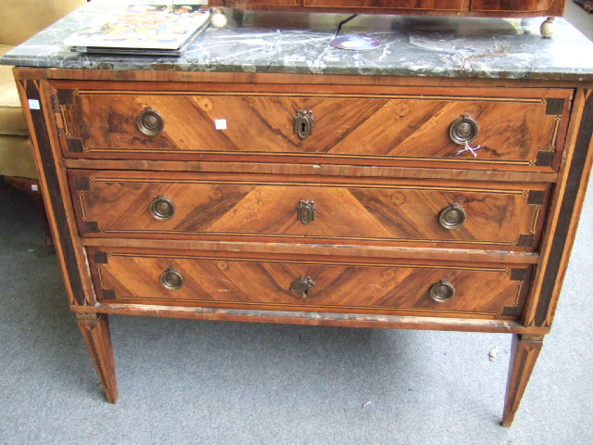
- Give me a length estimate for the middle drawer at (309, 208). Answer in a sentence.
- I'd say 1.05 m.
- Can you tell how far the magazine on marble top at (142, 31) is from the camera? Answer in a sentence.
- Its depth is about 2.02 m.
